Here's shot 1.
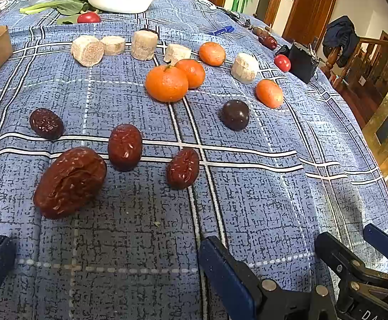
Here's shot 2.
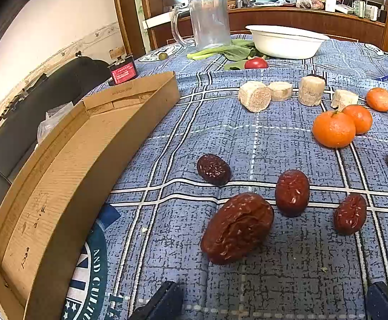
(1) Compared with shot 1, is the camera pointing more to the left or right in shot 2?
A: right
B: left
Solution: B
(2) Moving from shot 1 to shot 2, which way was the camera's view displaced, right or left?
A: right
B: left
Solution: B
